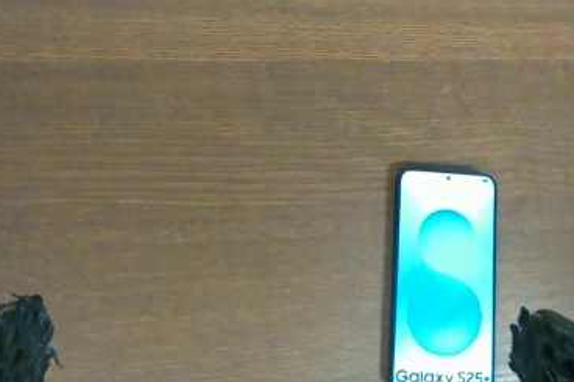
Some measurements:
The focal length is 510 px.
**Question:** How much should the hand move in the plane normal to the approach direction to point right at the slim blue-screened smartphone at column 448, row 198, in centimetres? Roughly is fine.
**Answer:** right: 12 cm, down: 12 cm

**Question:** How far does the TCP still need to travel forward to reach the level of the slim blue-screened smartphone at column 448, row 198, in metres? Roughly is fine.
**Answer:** approximately 0.25 m

